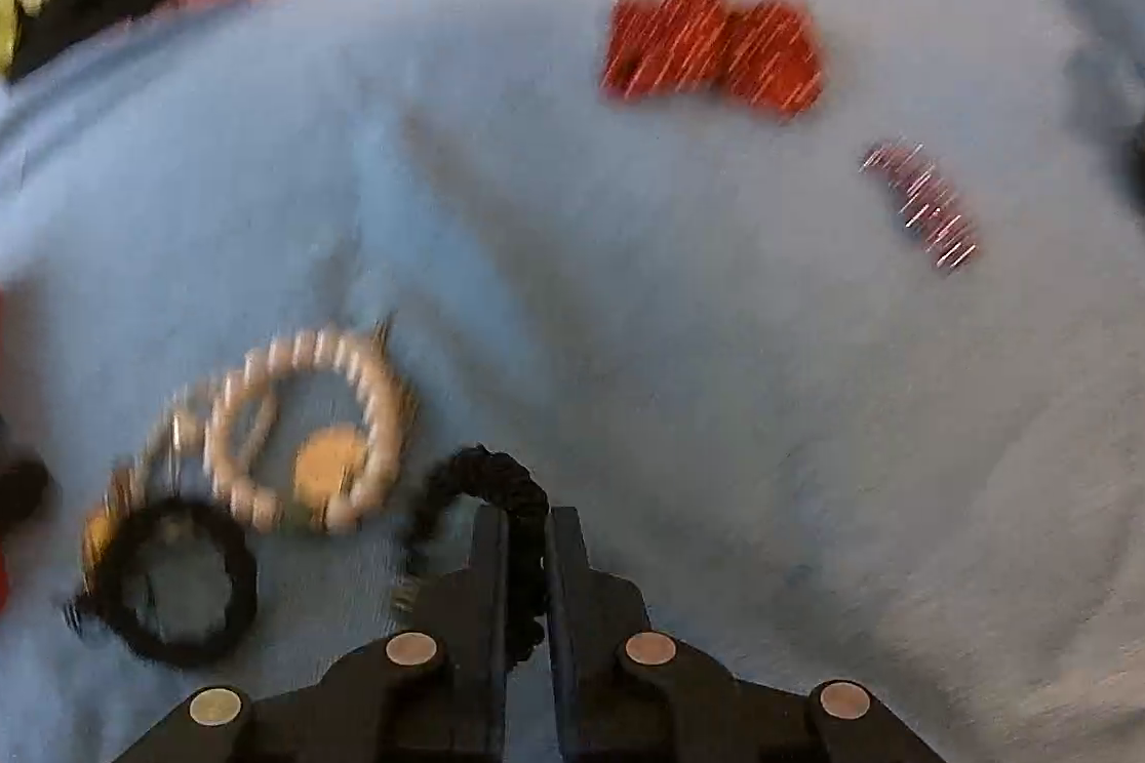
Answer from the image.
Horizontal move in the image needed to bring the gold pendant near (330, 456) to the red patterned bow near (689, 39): right.
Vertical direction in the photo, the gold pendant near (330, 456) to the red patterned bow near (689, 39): up.
